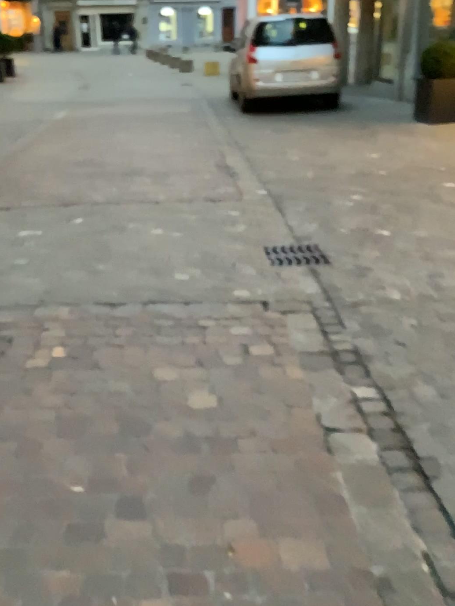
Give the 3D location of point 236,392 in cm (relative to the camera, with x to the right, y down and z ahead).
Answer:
(3, 34, 274)

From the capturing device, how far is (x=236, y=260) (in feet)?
14.1

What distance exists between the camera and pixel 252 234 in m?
4.82

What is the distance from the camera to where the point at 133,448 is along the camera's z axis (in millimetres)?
2376

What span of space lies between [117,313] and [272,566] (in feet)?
6.10

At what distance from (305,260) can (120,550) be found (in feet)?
8.68

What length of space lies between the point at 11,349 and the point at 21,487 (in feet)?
3.46

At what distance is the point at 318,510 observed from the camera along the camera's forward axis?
208cm

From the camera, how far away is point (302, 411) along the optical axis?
261cm

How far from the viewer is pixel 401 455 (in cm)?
234

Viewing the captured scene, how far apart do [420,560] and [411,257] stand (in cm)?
262

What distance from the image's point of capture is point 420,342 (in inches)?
124

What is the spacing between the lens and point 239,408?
263 centimetres

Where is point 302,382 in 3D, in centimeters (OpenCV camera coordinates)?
(29, 31, 283)

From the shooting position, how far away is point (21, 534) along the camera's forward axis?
1971 millimetres

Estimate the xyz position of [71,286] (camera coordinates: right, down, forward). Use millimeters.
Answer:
(-862, -89, 3869)
